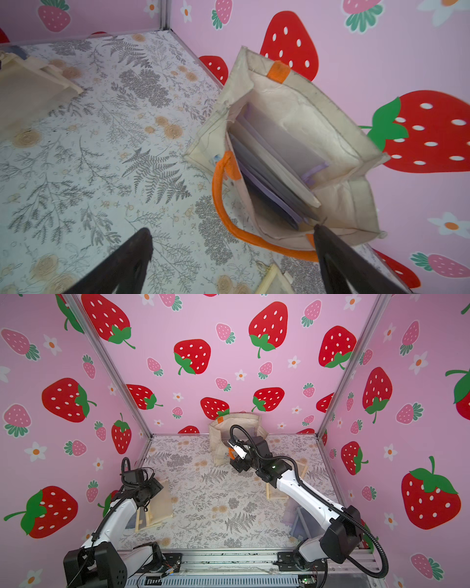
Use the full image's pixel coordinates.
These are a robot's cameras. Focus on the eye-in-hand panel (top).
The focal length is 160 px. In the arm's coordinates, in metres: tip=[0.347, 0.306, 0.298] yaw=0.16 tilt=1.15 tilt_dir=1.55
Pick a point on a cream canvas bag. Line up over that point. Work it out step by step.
Cream canvas bag: at (337, 142)
Going straight down, the gripper lands at: (175, 265)
Error right in the image ≈ 0.245 m
Error up in the image ≈ 0.181 m
Image right, in the arm's axes = (cos(yaw), sin(yaw)) = (cos(0.16), sin(0.16)) = (0.987, 0.159)
Image up, in the arm's axes = (-sin(yaw), cos(yaw)) = (-0.159, 0.987)
Move = error right · image right + error up · image up = 0.245 · (0.987, 0.159) + 0.181 · (-0.159, 0.987) = (0.213, 0.218) m
New position = tip + move = (0.347, 0.306) + (0.213, 0.218) = (0.560, 0.524) m
Distance to move = √(0.213² + 0.218²) = 0.305 m
Lined up to begin with (within 0.02 m)? 0.305 ≥ 0.02, so no
